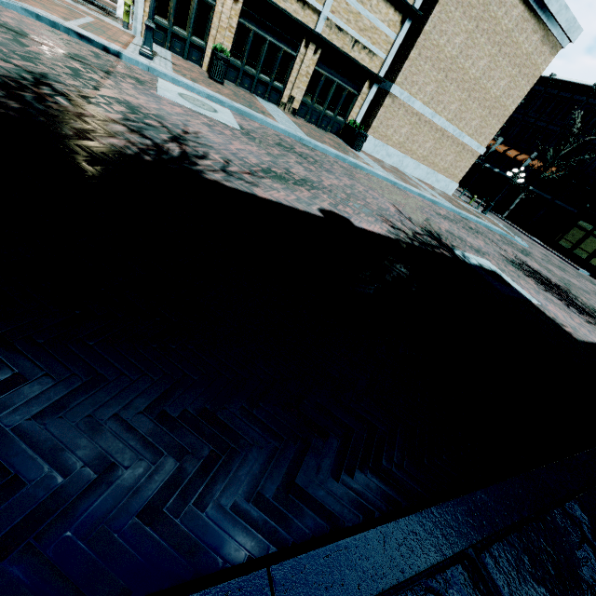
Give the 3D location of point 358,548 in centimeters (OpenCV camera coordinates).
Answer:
(30, 124, 148)

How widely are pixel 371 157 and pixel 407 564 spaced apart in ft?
60.4

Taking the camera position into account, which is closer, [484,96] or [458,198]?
[484,96]

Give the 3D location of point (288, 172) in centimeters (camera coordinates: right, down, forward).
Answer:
(-23, -290, 690)

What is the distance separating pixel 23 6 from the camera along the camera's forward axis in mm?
6977

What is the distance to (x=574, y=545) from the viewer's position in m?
2.12

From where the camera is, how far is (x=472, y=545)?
1763mm

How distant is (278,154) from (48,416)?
7849 mm

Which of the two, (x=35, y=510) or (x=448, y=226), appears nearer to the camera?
(x=35, y=510)

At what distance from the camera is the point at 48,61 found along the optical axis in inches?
210

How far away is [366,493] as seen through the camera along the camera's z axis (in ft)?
6.17

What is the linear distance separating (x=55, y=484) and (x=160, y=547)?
527 mm

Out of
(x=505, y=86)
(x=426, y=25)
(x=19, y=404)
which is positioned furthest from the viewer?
(x=505, y=86)

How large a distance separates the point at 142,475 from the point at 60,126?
4375 millimetres

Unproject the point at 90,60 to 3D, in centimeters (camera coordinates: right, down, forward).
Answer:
(-463, -532, 666)

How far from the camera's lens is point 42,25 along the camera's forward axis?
7055 millimetres

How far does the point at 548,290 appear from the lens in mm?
10688

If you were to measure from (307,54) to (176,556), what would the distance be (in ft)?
58.7

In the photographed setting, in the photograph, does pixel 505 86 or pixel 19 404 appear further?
pixel 505 86

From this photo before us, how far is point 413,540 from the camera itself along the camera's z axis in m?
1.62

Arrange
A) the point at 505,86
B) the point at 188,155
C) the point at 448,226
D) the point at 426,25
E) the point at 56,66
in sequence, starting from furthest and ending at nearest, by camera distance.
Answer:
1. the point at 505,86
2. the point at 426,25
3. the point at 448,226
4. the point at 56,66
5. the point at 188,155

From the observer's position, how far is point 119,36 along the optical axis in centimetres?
1003

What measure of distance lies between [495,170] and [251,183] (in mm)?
42653
